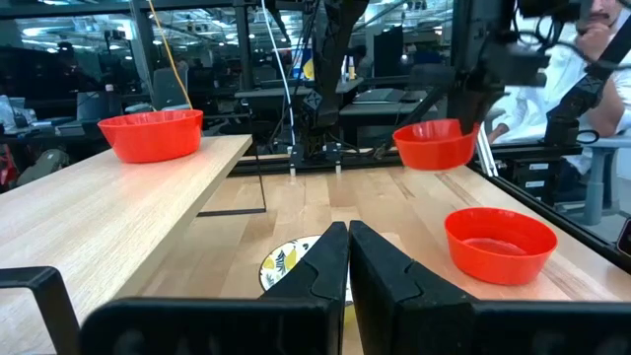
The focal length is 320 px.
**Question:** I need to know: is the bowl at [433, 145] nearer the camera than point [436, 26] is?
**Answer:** yes

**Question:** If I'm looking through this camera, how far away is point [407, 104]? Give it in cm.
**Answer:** 128.5 cm, roughly.

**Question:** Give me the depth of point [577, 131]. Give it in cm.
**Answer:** Roughly 76.6 cm from the viewpoint.

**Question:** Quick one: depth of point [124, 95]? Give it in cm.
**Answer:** Around 310.5 cm.

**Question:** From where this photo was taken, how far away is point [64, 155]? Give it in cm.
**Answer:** About 241.3 cm from the camera.

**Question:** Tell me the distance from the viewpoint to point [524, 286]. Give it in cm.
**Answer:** Point [524, 286] sits about 35.3 cm away.

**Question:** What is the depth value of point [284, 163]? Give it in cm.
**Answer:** 81.4 cm, roughly.

